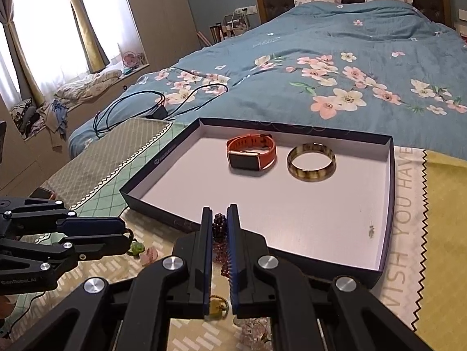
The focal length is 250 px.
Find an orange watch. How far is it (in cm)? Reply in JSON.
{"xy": [244, 158], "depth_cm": 31.2}
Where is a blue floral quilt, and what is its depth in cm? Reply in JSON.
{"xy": [376, 67], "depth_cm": 70.6}
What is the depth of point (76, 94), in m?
1.93
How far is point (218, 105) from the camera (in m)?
0.64
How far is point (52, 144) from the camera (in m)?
1.81
